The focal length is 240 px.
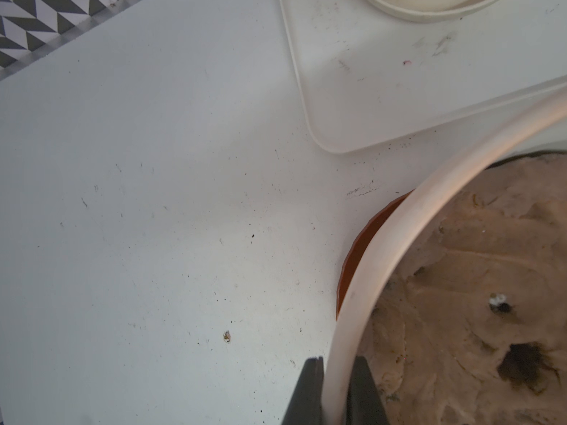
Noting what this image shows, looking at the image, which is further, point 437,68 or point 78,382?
point 78,382

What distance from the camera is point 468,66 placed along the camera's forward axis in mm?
194

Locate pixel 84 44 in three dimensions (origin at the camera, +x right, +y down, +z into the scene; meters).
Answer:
(-0.235, -0.187, 0.339)

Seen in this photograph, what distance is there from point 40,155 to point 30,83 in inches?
3.48

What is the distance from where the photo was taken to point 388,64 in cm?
21.4

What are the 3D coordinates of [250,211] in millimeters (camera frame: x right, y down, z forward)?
(-31, 1, 251)

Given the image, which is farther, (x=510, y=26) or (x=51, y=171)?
(x=51, y=171)

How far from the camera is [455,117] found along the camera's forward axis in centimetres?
19.2

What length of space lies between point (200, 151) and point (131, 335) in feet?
0.682

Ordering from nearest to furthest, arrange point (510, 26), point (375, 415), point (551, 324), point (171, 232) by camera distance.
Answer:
point (375, 415)
point (551, 324)
point (510, 26)
point (171, 232)

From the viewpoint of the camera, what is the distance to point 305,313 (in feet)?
0.751

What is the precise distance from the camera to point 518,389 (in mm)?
93

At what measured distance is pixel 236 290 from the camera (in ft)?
0.829

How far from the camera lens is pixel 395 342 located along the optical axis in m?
0.103

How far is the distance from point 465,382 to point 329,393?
0.079 m

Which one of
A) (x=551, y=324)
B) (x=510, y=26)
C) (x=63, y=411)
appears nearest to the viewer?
(x=551, y=324)

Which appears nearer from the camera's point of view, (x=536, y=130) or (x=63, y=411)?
(x=536, y=130)

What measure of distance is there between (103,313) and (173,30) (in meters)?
0.309

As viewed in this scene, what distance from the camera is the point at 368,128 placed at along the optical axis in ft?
0.704

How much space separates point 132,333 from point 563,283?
369 millimetres

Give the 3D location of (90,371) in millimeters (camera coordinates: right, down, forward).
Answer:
(-222, 174, 307)

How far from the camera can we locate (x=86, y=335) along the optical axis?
1.021 feet

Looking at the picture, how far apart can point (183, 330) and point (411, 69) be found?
0.331m
